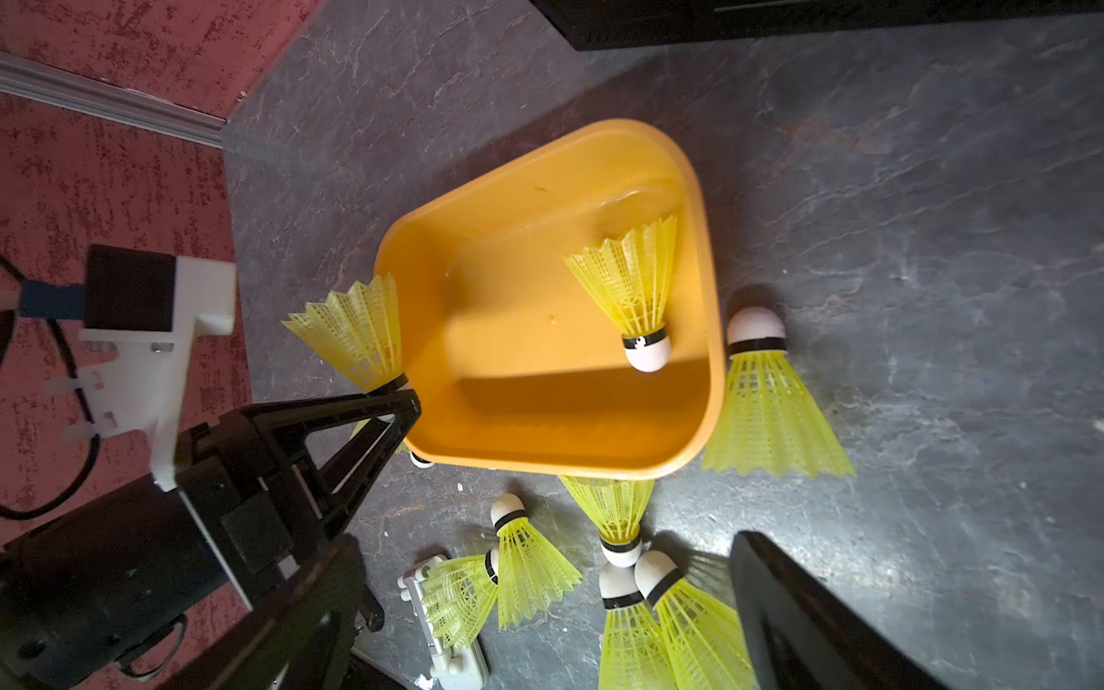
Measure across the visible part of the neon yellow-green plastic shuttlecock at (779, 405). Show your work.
Actual size ≈ 6.9 cm
Opposite edges: (778, 474), (782, 324)
Apparent size = √((782 - 778)² + (474 - 324)²) = 150 px
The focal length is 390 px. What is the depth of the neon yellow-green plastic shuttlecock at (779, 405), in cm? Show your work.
Depth = focal length × actual size / apparent size = 390 × 6.9 / 150 = 17.9 cm
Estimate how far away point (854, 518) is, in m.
0.195
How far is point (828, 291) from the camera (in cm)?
19.5
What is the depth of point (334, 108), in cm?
43.5
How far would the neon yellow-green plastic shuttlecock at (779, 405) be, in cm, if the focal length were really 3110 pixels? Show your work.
Depth = focal length × actual size / apparent size = 3110 × 6.9 / 150 = 143.1 cm
